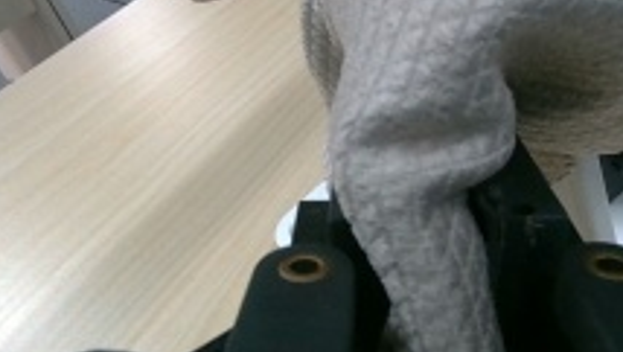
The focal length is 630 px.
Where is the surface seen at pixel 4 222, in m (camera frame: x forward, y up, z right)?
(0.371, -0.025, -0.169)

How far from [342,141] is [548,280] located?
31 millimetres

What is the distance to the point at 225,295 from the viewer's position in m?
0.277

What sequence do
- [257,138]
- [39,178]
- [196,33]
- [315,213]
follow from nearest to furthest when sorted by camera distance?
[315,213], [257,138], [39,178], [196,33]

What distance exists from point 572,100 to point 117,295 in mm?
254

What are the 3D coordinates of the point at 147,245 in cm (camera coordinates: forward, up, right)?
(31.7, -3.3, -7.8)

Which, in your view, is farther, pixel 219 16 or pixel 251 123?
pixel 219 16

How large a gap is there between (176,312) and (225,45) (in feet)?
0.775

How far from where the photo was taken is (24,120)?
1.518ft

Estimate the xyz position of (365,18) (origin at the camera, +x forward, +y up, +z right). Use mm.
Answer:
(80, 20, 7)

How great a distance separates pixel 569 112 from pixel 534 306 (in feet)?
0.093

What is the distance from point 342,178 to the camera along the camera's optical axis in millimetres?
78

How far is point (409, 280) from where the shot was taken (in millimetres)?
75

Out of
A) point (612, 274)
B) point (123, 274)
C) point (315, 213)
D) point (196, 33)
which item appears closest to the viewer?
point (612, 274)

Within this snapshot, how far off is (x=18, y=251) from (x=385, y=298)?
31.2 centimetres

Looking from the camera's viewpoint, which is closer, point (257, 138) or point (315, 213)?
point (315, 213)

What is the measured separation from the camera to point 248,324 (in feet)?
0.212

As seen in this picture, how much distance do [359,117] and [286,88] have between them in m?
0.316

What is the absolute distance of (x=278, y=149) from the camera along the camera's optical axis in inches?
13.47

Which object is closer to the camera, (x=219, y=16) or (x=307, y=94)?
(x=307, y=94)

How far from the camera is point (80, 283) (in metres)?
0.313

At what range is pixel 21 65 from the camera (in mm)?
2033

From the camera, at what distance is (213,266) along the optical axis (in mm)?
292
